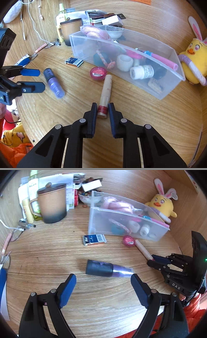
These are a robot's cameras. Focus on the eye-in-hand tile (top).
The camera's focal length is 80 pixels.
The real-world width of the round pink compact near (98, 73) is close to 3.6 cm.
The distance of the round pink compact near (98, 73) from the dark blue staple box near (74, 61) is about 8.6 cm.
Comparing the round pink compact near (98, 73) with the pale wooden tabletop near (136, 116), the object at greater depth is the round pink compact.
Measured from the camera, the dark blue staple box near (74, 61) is 20.0 cm away.
